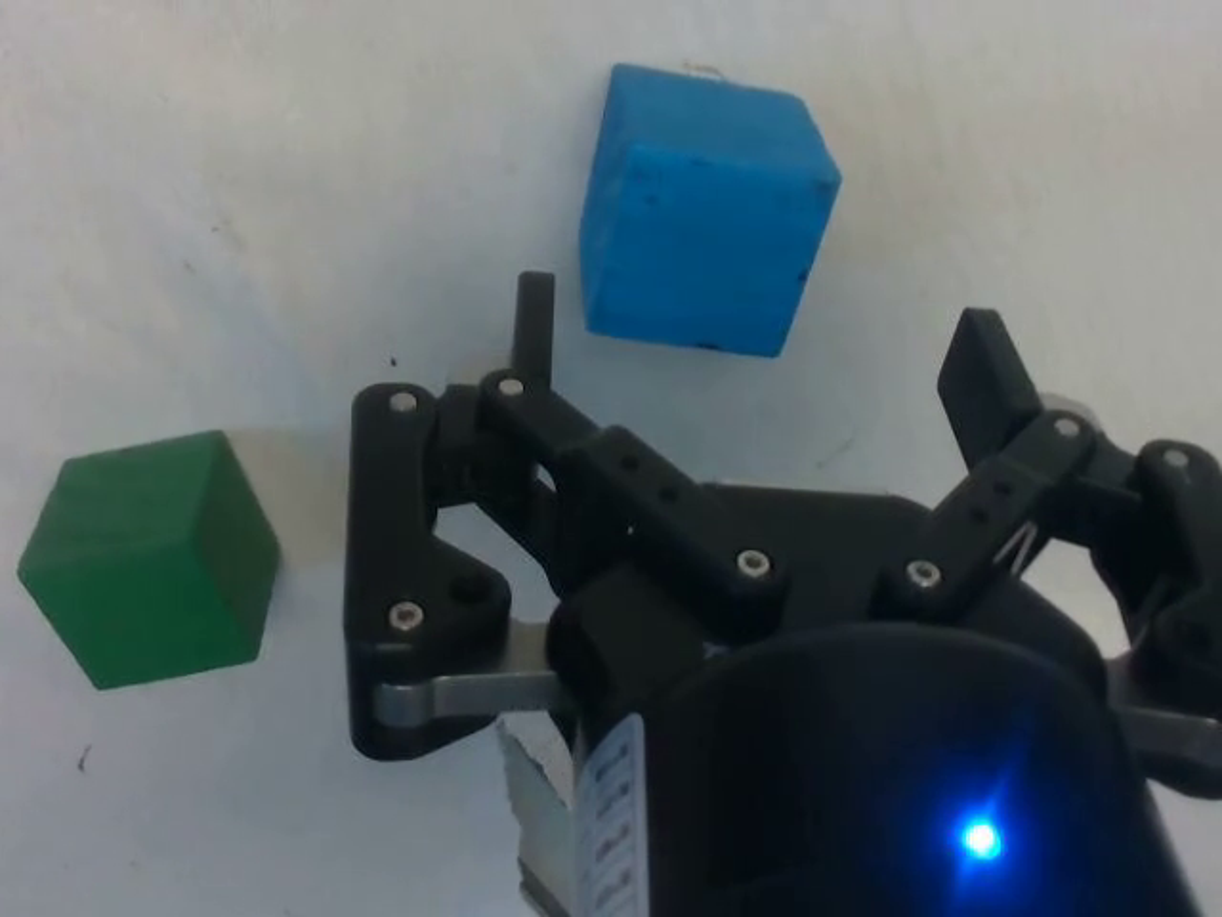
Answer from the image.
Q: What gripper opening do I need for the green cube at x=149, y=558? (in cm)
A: 7.4cm
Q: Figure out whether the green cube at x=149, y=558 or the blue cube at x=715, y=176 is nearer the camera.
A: the blue cube
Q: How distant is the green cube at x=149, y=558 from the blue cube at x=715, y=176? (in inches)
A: 7.1in
